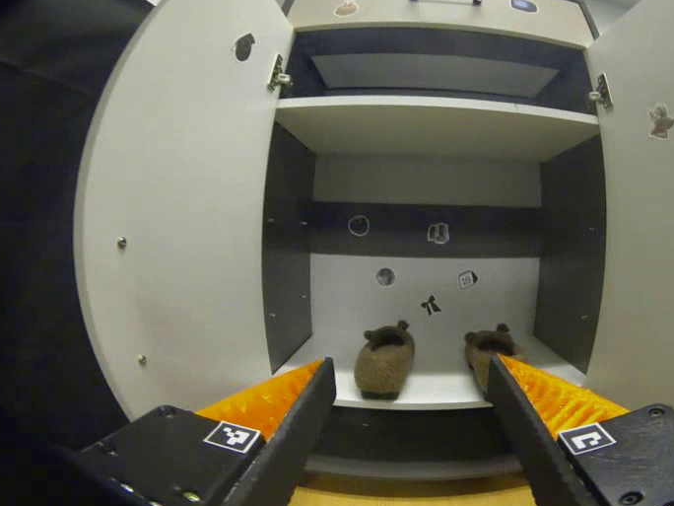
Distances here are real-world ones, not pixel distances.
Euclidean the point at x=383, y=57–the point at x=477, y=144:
0.254m
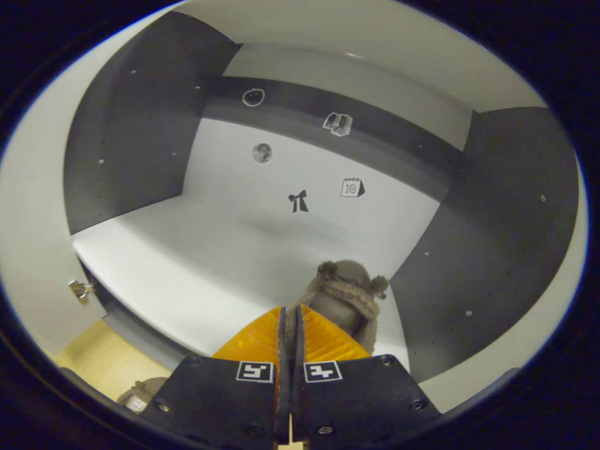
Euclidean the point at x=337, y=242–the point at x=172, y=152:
0.376m
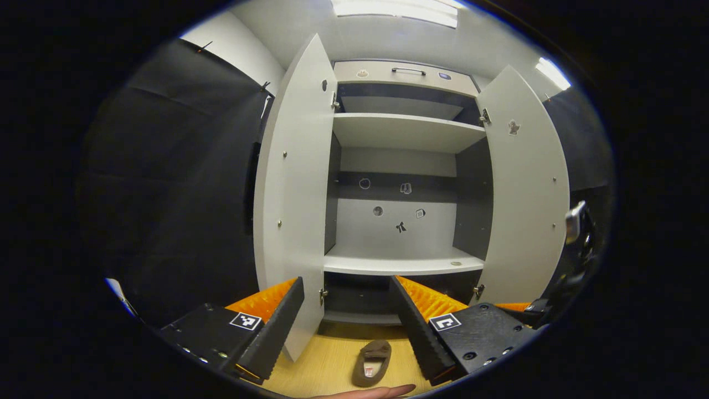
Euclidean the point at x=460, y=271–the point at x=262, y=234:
0.460m
